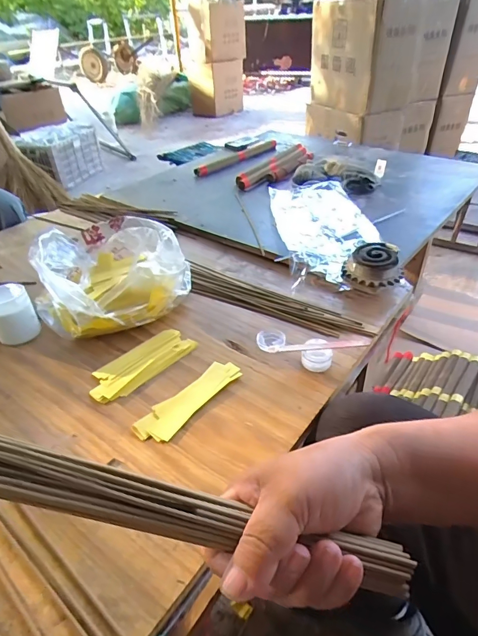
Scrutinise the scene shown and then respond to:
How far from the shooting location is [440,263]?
4.767ft

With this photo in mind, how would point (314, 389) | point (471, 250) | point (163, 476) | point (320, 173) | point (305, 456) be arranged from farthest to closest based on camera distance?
point (471, 250), point (320, 173), point (314, 389), point (163, 476), point (305, 456)

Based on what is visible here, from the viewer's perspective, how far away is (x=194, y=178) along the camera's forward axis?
98.9 centimetres

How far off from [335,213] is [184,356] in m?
0.436

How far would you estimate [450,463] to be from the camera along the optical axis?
0.811 feet

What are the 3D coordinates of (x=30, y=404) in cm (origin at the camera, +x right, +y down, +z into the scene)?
(-23.9, 10.0, 45.8)

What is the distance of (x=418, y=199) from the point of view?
0.836 metres

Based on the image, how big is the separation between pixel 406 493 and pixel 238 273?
47.5 centimetres

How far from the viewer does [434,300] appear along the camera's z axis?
1.221 m

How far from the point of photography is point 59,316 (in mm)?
543

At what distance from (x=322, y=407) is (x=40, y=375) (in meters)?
0.344

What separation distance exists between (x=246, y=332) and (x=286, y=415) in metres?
0.148

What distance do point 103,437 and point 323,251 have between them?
428 mm

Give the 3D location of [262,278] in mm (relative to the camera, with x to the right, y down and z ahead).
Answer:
(38, -65, 652)

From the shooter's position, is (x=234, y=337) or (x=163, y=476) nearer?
(x=163, y=476)

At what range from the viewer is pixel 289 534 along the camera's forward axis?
0.199 meters

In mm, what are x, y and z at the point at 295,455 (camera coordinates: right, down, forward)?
(34, 81, 235)

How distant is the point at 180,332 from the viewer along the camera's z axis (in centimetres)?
54.4

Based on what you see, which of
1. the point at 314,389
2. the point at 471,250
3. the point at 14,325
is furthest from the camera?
the point at 471,250

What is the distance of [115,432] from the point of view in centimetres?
42.3

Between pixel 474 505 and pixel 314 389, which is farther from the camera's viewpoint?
pixel 314 389

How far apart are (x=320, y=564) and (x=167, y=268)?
0.425m

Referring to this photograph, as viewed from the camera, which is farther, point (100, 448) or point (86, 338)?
point (86, 338)
